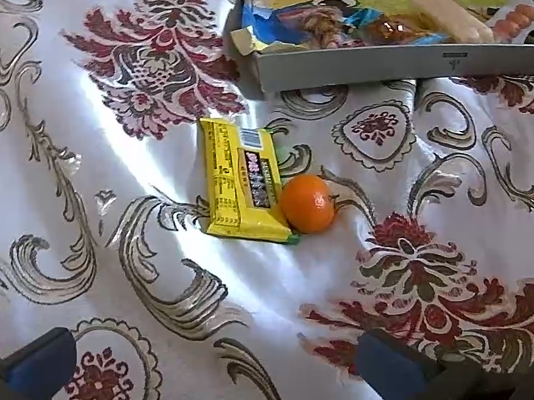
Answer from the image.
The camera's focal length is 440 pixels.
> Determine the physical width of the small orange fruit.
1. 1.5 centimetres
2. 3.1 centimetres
2.
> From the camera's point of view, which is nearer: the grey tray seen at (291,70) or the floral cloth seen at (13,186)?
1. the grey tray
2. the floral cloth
2.
